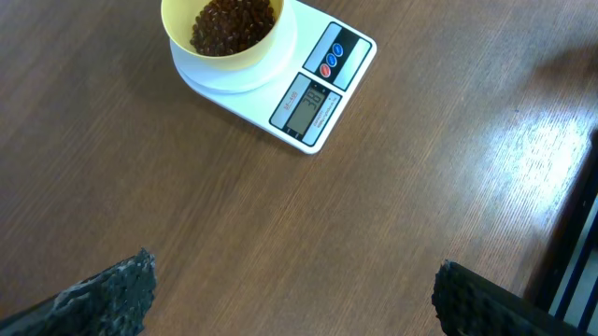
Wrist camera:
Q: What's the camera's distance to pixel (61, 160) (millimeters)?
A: around 357 mm
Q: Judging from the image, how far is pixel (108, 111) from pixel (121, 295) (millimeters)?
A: around 358 mm
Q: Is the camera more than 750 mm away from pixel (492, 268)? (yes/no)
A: no
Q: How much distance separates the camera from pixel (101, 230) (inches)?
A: around 13.2 in
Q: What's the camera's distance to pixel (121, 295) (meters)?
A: around 0.078 m
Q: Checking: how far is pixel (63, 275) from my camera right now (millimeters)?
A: around 328 mm
